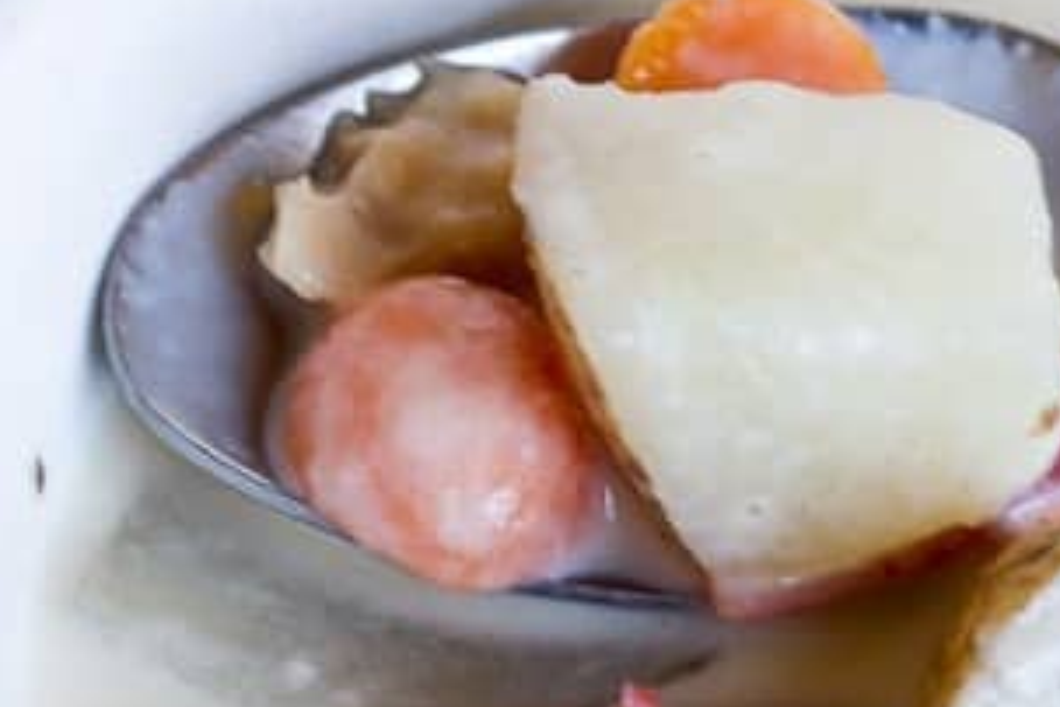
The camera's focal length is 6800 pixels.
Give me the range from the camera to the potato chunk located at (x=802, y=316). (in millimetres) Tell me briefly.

The potato chunk located at (x=802, y=316) appears at a camera distance of 372 millimetres.

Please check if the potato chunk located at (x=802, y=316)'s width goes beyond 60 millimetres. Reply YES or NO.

NO

